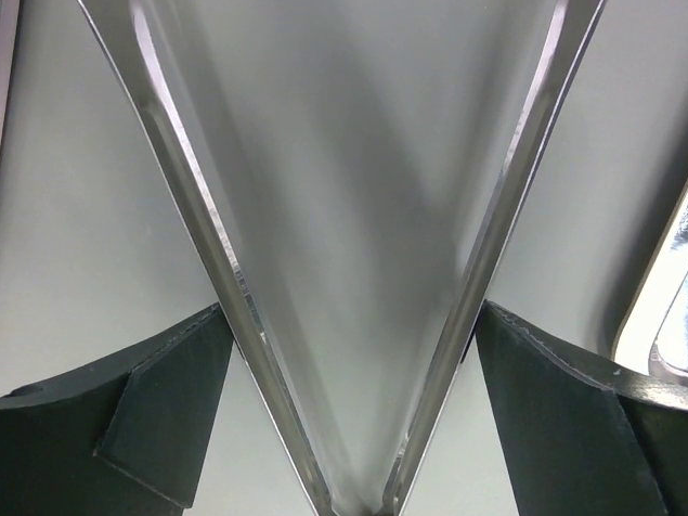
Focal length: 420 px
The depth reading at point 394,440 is 17.2 cm.
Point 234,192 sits 14.0 cm from the camera.
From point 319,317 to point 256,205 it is 4.6 cm.
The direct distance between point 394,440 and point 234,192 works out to 11.6 cm.
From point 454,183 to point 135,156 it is 10.4 cm.
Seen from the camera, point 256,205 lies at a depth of 14.1 cm.
